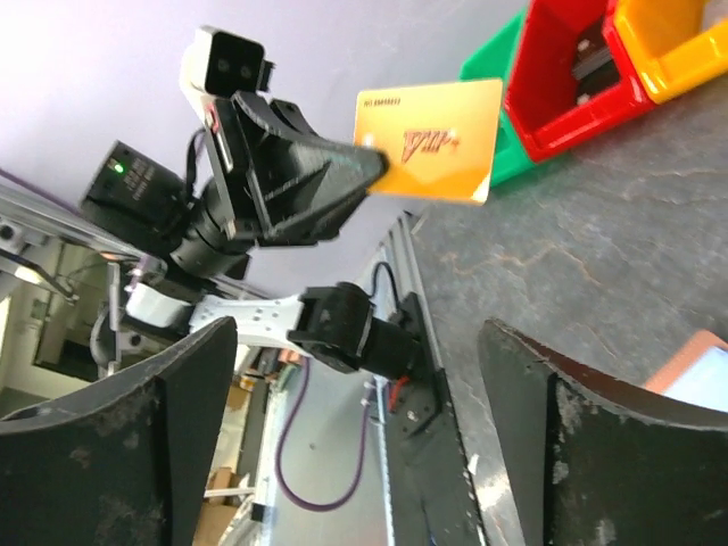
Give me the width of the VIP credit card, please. 5.3 cm
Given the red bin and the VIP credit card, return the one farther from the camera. the red bin
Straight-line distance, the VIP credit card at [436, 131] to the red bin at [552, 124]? 24.2 cm
